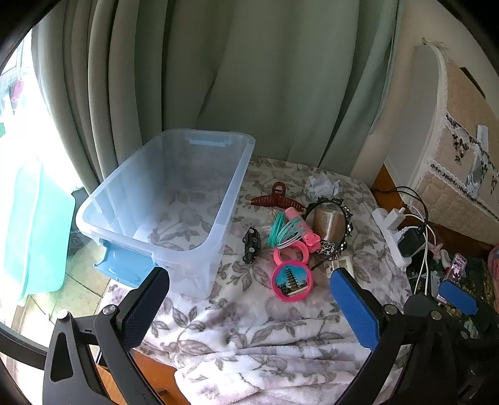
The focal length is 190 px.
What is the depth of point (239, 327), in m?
0.256
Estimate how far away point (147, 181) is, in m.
0.353
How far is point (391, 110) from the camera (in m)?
0.407
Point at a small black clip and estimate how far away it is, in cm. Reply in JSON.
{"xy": [251, 245], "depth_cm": 34.3}
